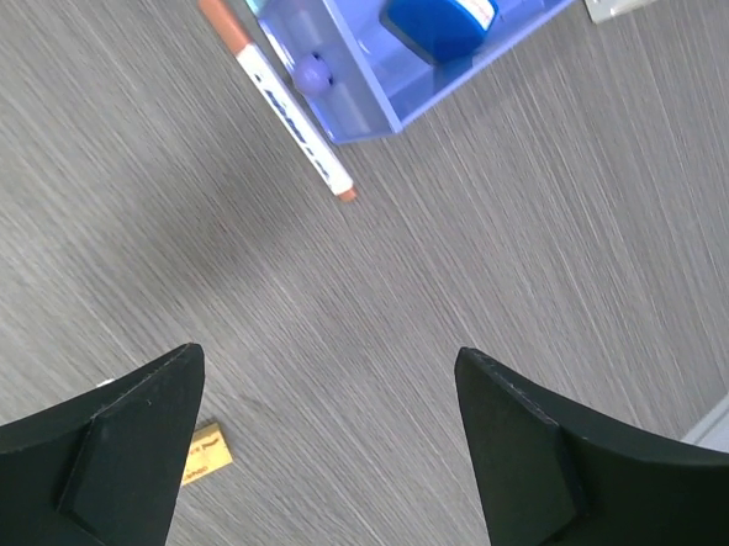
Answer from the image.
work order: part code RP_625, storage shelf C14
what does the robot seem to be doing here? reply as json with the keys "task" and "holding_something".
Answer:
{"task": "possibly tidying small items from the table into a bin", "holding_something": false}
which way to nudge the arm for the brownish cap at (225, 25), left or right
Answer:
left
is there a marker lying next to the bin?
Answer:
yes, a marker is lying right beside the bin.
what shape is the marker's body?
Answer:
it's a long, thin, straight stick shape.
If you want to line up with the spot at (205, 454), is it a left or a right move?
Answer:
left
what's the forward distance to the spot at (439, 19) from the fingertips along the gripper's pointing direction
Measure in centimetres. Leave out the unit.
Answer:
17.0
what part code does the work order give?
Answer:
the part code is RP_625.
